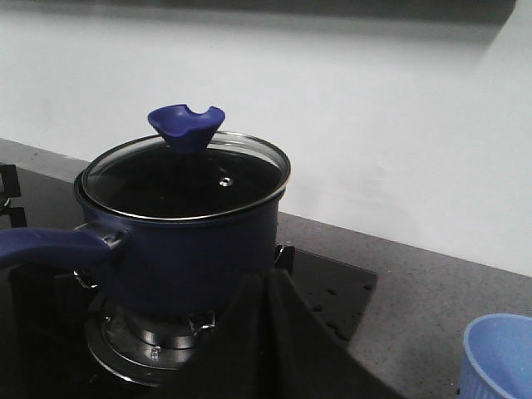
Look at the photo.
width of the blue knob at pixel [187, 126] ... 50 millimetres
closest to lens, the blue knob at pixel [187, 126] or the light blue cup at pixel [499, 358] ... the light blue cup
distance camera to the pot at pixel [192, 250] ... 279 millimetres
